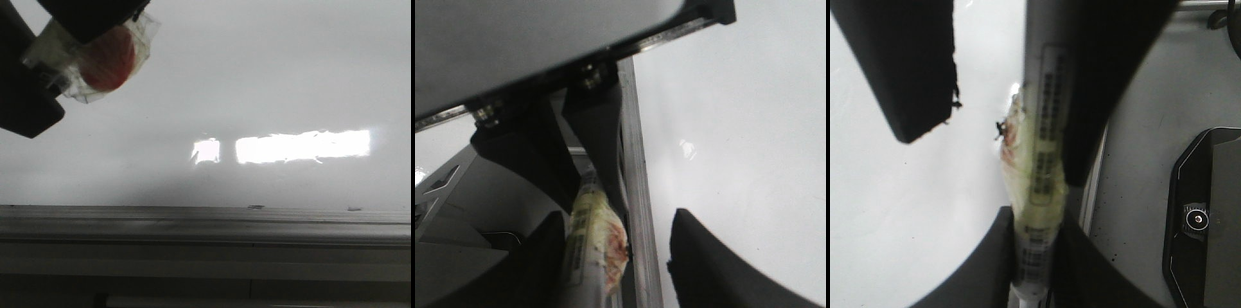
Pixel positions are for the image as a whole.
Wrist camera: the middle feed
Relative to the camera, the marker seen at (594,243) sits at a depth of 4.2 inches.
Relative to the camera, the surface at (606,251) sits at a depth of 4.3 inches.
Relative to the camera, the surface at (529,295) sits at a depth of 2.6 inches.
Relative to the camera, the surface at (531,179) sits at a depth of 5.1 inches.
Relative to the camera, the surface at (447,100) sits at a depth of 2.4 inches.
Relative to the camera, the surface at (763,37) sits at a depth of 11.8 inches.
